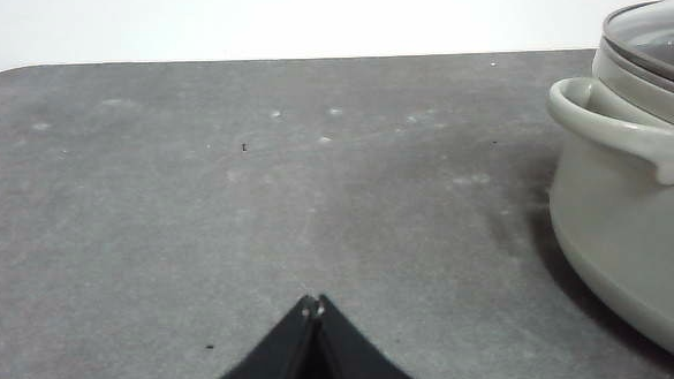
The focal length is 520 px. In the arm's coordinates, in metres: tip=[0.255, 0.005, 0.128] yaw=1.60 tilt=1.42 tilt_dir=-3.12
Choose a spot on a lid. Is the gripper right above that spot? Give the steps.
Lid: at (640, 30)
Where the gripper would land: below the picture
Offset right in the picture ~ 0.198 m
Offset up in the picture ~ 0.225 m
Picture right, in the arm's axes = (cos(yaw), sin(yaw)) = (cos(1.60), sin(1.60)) = (-0.029, 1.000)
Picture up, in the arm's axes = (-sin(yaw), cos(yaw)) = (-1.000, -0.029)
Move = offset right * picture right + offset up * picture up = 0.198 * (-0.029, 1.000) + 0.225 * (-1.000, -0.029) = (-0.231, 0.191) m
Goal = tip + move = (0.255, 0.005) + (-0.231, 0.191) = (0.024, 0.196) m
Length of the move = sqrt((-0.231)**2 + 0.191**2) = 0.300 m
Lined up (within 0.02 m)? 0.300 >= 0.02, so no
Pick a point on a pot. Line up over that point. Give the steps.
Pot: at (613, 180)
Where the gripper would land: below the picture
Offset right in the picture ~ 0.145 m
Offset up in the picture ~ 0.125 m
Picture right, in the arm's axes = (cos(yaw), sin(yaw)) = (cos(1.60), sin(1.60)) = (-0.029, 1.000)
Picture up, in the arm's axes = (-sin(yaw), cos(yaw)) = (-1.000, -0.029)
Move = offset right * picture right + offset up * picture up = 0.145 * (-0.029, 1.000) + 0.125 * (-1.000, -0.029) = (-0.129, 0.141) m
Goal = tip + move = (0.255, 0.005) + (-0.129, 0.141) = (0.126, 0.146) m
Length of the move = sqrt((-0.129)**2 + 0.141**2) = 0.191 m
Lined up to begin with (within 0.02 m)? 0.191 >= 0.02, so no
